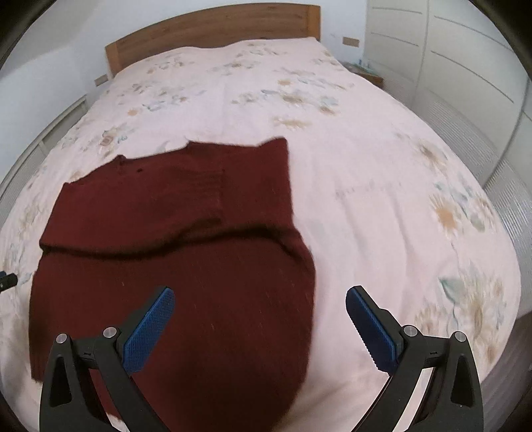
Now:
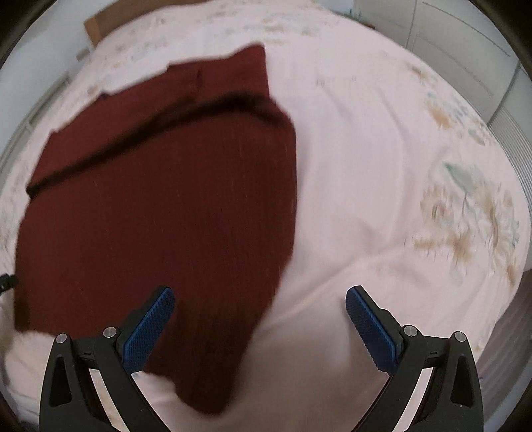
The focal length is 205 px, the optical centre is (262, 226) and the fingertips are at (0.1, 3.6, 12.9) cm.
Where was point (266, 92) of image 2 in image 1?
[291, 219]
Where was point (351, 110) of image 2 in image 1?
[366, 233]
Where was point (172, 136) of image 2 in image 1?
[197, 254]
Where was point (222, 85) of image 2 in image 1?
[247, 202]
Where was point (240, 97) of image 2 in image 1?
[266, 228]
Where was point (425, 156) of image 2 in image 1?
[424, 276]
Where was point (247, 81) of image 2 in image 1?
[273, 208]
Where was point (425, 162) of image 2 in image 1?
[423, 283]
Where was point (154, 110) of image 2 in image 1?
[178, 222]
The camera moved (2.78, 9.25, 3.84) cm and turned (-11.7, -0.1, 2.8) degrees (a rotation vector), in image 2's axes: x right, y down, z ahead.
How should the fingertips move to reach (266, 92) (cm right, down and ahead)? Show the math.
Match in image 1: (291, 219)
Lens distortion: too large to triangulate
Depth ≈ 19.0 cm
Right of the camera ≈ 0.4 cm
Down from the camera ≈ -14.7 cm
From the fingertips = (right, down, depth) - fingertips = (0.4, -14.7, 19.0) - (0.1, 3.6, 12.9) = (0.3, -18.3, 6.1) cm
Would closing now pinch that exact spot? no
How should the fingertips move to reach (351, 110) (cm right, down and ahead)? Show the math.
Match in image 1: (366, 233)
Lens distortion: too large to triangulate
Depth ≈ 19.7 cm
Right of the camera ≈ 10.4 cm
Down from the camera ≈ -13.7 cm
From the fingertips = (right, down, depth) - fingertips = (10.4, -13.7, 19.7) - (0.1, 3.6, 12.9) = (10.3, -17.3, 6.8) cm
Would closing now pinch that exact spot? no
